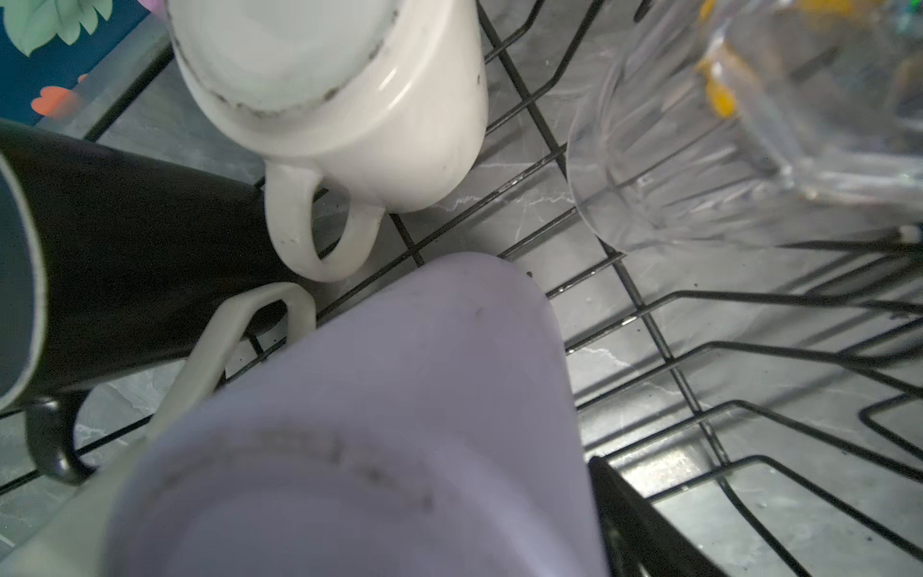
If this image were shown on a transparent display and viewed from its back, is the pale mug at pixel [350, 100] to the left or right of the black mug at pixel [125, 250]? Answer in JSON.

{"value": "left"}

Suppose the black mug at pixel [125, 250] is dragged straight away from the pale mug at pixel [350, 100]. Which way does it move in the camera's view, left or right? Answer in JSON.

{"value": "left"}

